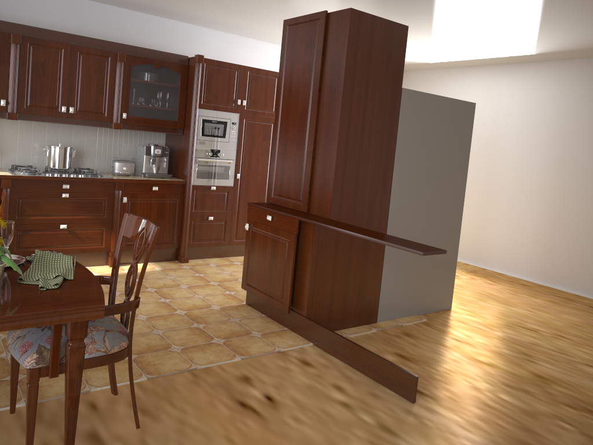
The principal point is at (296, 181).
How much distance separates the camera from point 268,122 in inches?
219

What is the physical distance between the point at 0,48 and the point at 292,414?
359 cm

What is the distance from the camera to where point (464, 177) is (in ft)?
14.0

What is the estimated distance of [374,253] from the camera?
3730mm

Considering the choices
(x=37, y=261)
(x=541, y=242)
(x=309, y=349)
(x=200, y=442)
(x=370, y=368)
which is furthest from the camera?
(x=541, y=242)

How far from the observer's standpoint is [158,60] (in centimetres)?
487

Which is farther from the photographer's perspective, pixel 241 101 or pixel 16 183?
pixel 241 101

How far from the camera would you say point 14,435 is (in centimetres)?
209

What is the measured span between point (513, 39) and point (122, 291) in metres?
4.14

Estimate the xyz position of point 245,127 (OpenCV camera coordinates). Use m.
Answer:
(-0.53, -0.57, 5.40)

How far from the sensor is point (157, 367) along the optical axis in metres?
2.78

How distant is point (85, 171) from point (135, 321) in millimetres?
1736

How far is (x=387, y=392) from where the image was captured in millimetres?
2762

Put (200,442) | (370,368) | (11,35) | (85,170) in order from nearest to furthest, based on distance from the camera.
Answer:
(200,442) → (370,368) → (11,35) → (85,170)

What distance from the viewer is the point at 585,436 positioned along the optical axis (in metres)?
2.50

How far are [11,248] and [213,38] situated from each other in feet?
9.72

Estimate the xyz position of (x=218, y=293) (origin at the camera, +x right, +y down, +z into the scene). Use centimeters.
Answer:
(-64, 91, 419)

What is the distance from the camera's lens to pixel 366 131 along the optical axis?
3536 millimetres

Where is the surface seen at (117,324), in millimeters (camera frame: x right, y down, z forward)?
(-648, 518, 1858)

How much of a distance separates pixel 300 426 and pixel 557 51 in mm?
4539

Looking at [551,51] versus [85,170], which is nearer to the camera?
[85,170]

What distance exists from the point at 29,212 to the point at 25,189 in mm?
191
